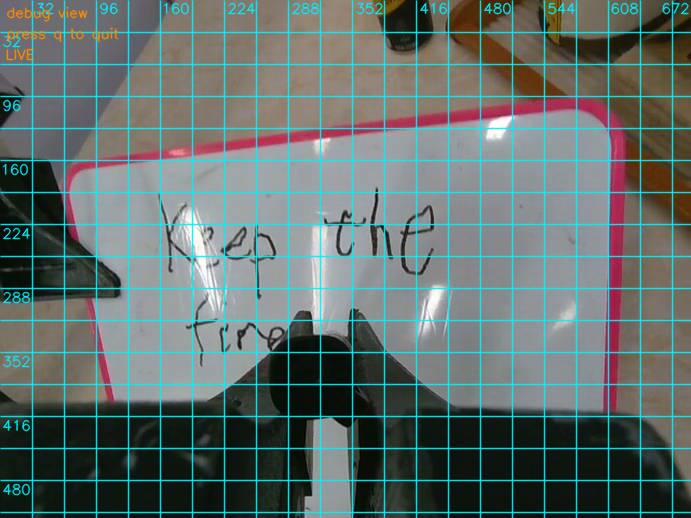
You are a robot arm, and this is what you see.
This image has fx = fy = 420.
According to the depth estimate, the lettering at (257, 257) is 26.5 cm from the camera.
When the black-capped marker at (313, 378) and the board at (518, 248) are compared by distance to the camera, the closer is the black-capped marker.
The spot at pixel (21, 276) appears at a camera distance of 29.9 cm.
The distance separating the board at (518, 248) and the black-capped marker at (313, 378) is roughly 16.8 cm.
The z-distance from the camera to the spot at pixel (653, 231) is 31.9 cm.
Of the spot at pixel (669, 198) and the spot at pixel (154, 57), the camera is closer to the spot at pixel (669, 198).
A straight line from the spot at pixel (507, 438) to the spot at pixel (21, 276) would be 36.2 cm long.
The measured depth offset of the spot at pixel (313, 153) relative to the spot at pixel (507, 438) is 20.8 cm.
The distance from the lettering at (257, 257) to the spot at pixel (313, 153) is 7.4 cm.
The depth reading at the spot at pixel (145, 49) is 74.0 cm.
